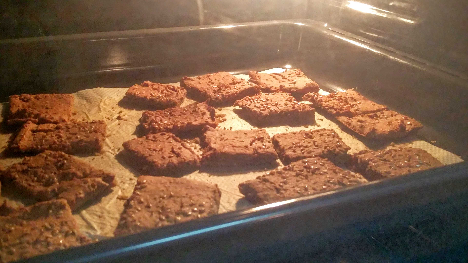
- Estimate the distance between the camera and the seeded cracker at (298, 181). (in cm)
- Roughly 34.6 cm
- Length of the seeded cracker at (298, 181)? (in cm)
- Roughly 7.5 cm
